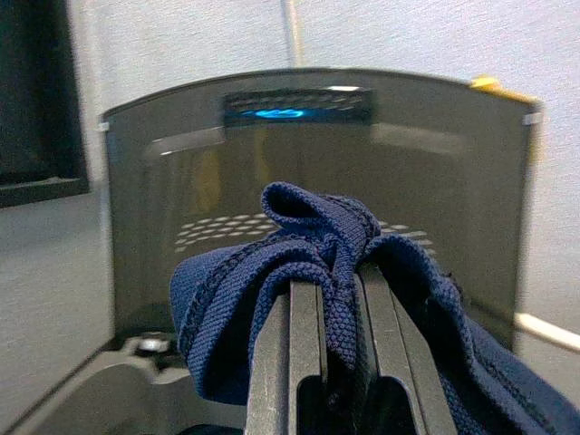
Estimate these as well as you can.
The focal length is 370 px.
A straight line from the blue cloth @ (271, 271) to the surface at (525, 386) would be 6.6 centimetres long.
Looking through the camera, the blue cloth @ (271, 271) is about 8.9 centimetres away.
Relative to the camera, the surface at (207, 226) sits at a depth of 39.6 centimetres.
